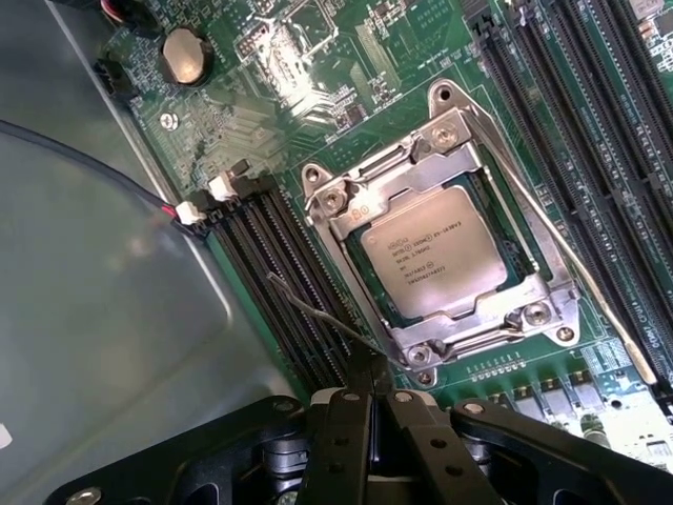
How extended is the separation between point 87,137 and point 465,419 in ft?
0.560

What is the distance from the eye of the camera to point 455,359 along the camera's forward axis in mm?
160

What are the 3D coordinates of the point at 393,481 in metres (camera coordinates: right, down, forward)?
(0.011, 0.044, 0.081)

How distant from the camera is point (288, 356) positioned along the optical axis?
7.54 inches

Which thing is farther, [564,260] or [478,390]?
[478,390]

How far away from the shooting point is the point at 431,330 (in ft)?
0.520

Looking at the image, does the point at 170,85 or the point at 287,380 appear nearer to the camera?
the point at 170,85

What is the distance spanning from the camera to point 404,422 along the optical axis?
97 mm

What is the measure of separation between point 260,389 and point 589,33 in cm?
18.0

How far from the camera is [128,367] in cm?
14.0

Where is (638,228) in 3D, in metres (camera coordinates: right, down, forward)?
(0.095, -0.009, 0.129)

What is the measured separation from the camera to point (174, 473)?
3.06 inches

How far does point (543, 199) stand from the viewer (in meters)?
0.137

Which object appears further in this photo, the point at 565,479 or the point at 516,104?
the point at 516,104

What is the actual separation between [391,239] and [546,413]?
9.0cm

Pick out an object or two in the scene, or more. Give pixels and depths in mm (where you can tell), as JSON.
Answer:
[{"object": "coin battery", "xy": [184, 55], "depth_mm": 164}, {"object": "cpu", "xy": [442, 257], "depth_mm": 148}, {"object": "thin wire lever", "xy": [317, 312]}]

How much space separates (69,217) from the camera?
0.473 feet

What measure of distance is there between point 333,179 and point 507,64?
6.9 centimetres
